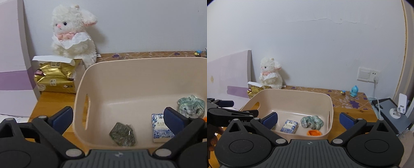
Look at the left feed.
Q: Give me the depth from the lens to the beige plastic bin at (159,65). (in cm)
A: 31.6 centimetres.
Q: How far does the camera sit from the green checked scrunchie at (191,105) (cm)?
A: 27.7 centimetres.
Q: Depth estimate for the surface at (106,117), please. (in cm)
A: 34.6 centimetres.
